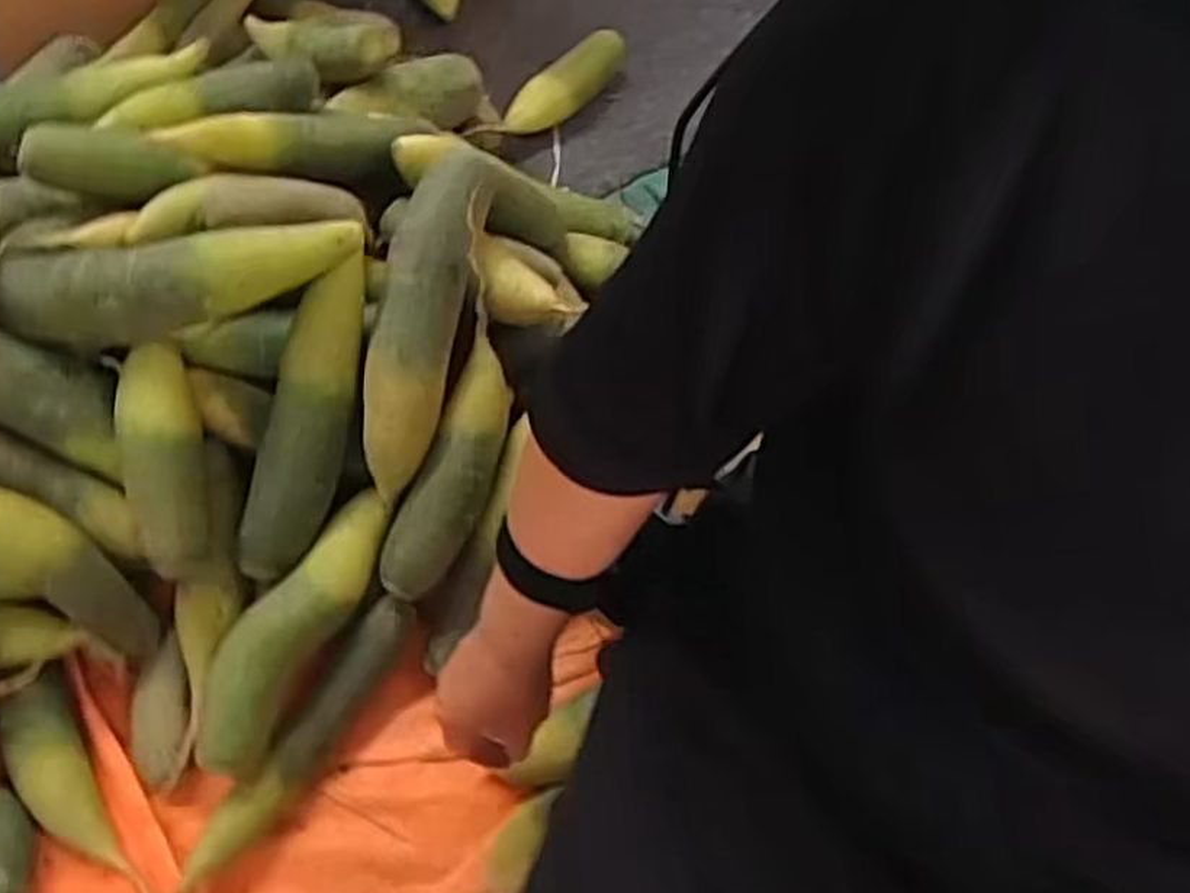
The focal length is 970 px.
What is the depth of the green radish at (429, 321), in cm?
72.9
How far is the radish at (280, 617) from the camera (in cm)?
74.0
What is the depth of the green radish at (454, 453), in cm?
75.1
